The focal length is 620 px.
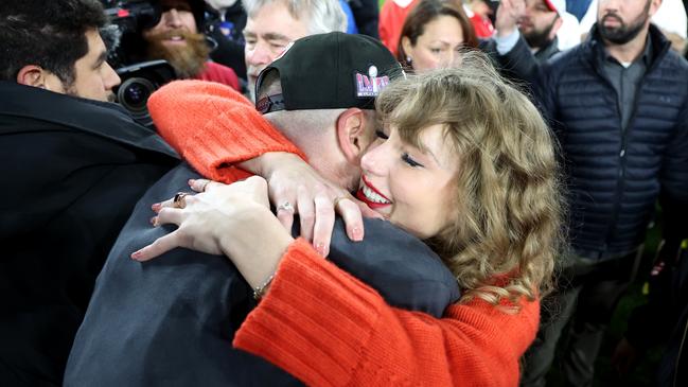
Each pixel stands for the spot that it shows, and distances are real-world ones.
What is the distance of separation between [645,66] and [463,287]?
2.10 metres

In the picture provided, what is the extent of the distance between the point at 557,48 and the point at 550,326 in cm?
186

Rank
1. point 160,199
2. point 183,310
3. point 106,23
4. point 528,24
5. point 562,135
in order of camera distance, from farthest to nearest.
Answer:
point 528,24
point 562,135
point 106,23
point 160,199
point 183,310

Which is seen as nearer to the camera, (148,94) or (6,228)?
(6,228)

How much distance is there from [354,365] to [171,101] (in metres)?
1.03

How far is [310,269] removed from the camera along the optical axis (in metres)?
0.99

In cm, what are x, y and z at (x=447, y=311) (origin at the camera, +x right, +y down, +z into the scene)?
(20, 23, 119)

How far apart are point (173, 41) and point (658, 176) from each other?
2484 mm

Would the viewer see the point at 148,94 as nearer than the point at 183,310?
No

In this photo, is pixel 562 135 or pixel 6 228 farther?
pixel 562 135

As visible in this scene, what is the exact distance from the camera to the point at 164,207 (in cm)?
126

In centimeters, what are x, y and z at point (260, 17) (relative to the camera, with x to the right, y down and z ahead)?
(-33, -70, 246)

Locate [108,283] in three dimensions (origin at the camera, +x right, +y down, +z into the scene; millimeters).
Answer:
(-445, 170, 1166)

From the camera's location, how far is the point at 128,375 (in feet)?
3.33

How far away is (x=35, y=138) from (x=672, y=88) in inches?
105

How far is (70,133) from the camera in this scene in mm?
1479

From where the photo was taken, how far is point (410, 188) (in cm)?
135

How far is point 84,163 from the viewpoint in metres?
1.49

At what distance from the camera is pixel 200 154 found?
4.65 ft

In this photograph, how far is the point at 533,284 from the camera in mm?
1378

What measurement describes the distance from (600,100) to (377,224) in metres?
2.07

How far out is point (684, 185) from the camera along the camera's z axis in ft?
9.77

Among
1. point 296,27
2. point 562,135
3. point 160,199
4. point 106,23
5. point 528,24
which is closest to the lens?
point 160,199
